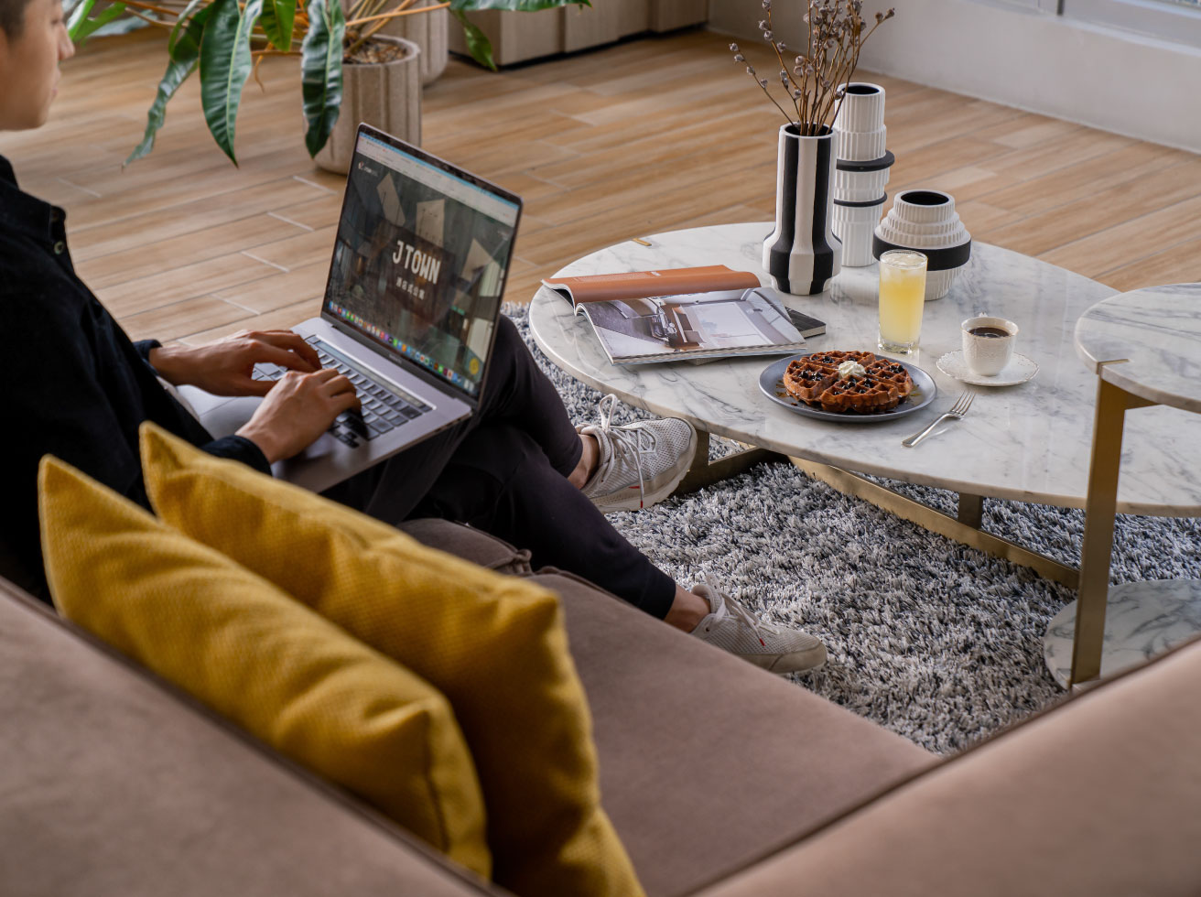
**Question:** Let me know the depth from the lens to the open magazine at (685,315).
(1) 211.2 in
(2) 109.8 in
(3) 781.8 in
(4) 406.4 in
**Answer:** 2

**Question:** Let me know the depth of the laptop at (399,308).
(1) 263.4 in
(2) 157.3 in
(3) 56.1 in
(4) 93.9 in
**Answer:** 4

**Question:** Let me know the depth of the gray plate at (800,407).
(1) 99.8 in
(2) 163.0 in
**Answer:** 1

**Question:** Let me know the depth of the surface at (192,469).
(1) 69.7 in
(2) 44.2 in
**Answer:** 1

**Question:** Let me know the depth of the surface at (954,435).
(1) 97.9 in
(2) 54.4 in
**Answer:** 1

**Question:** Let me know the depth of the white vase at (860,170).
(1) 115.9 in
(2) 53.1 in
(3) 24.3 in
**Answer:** 1

